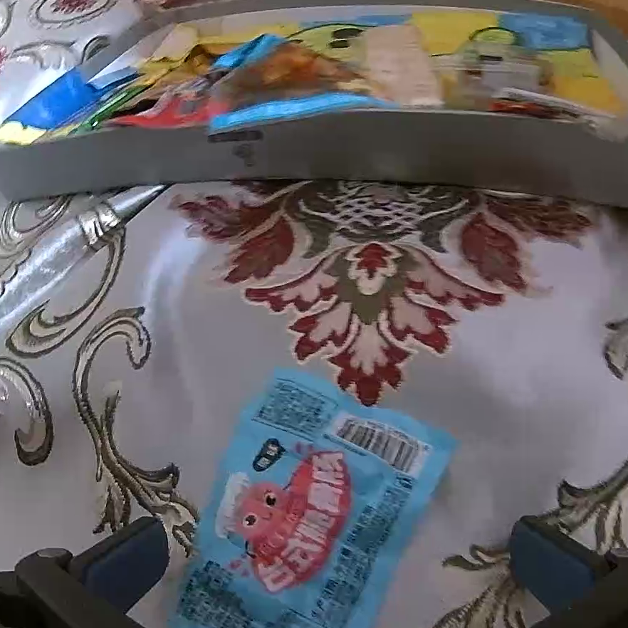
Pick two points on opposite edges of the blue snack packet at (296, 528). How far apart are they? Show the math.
True size ~ 5.9 cm
Endpoints: (213, 491), (392, 572)
Size in the image = sqrt((392 - 213)**2 + (572 - 491)**2) = 196 px
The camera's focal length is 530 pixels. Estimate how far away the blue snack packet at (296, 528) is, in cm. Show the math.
Depth = focal length * true size / size in the image = 530 * 5.9 / 196 = 16.0 cm
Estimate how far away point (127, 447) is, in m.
0.169
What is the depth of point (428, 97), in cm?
18.7
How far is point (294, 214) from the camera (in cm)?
19.7
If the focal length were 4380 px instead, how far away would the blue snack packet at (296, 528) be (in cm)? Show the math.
Depth = focal length * true size / size in the image = 4380 * 5.9 / 196 = 131.8 cm
